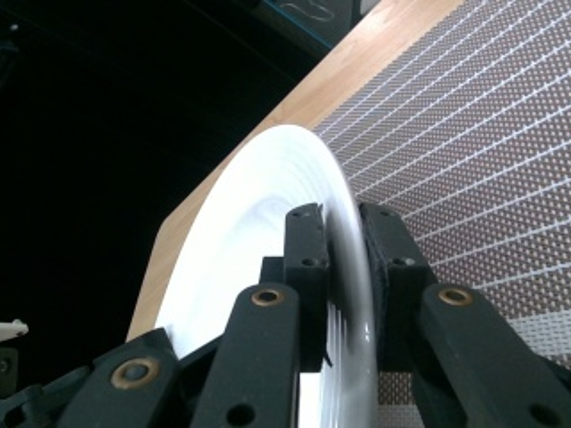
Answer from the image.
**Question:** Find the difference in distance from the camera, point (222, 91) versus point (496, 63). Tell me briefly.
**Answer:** Approximately 1200 mm.

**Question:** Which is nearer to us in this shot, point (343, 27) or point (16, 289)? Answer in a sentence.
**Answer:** Point (16, 289) is nearer.

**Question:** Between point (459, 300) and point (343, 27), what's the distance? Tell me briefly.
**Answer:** About 1717 mm.

